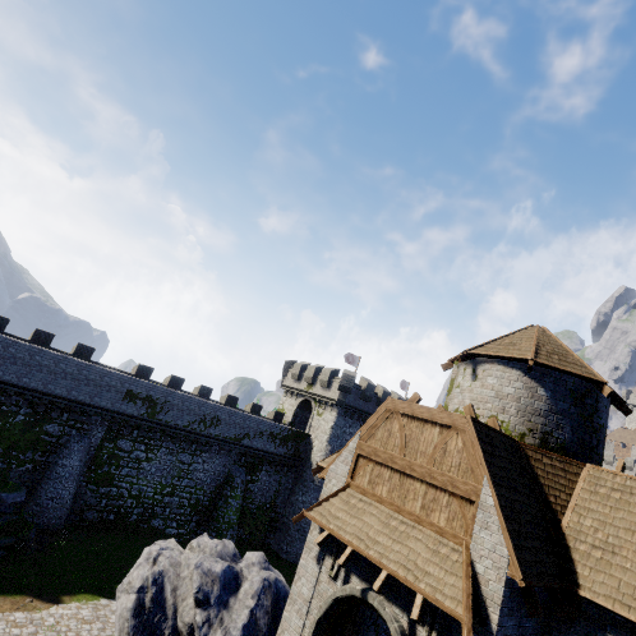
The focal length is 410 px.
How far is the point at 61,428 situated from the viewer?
29.2 meters

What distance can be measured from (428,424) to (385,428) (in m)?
1.64

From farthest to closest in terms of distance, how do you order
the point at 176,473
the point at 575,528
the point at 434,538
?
1. the point at 176,473
2. the point at 575,528
3. the point at 434,538

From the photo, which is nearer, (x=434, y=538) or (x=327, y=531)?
(x=434, y=538)

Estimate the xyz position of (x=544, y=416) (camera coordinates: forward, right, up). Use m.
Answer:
(13.63, 7.55, -3.30)

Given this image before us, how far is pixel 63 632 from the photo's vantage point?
61.7 ft

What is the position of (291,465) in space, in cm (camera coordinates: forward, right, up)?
(4077, -245, -1430)

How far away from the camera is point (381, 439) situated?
528 inches

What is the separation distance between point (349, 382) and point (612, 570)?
3031cm

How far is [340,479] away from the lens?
13894mm

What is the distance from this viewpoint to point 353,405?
135 ft

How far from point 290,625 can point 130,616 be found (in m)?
4.94

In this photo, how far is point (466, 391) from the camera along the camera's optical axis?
1559 centimetres

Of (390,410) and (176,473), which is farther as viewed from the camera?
(176,473)

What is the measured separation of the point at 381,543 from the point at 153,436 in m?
26.0

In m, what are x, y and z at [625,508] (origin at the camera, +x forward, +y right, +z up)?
(11.35, 8.43, -5.23)

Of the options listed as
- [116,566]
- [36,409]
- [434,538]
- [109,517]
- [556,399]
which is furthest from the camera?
[109,517]

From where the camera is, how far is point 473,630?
9.46 m

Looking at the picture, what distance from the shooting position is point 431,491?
37.8 feet

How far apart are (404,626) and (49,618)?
1748 cm

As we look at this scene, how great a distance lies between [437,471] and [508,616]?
3.28m

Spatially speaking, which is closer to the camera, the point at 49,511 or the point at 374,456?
the point at 374,456

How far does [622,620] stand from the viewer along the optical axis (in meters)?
9.97
